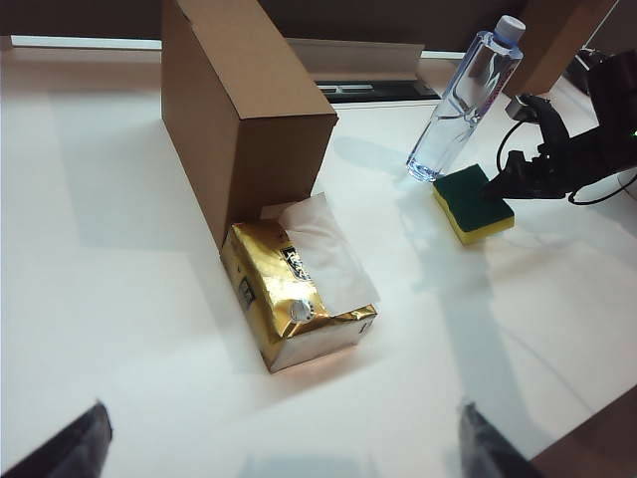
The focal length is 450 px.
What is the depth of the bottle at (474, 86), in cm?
56.5
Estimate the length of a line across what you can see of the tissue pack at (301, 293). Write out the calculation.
Real size ≈ 13.8 cm
Edge pixels: (270, 220), (327, 352)
Size in the image = sqrt((327 - 270)^2 + (352 - 220)^2) = 144 px
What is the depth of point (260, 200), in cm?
43.5
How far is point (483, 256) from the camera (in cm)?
60.4
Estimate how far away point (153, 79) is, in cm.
64.2
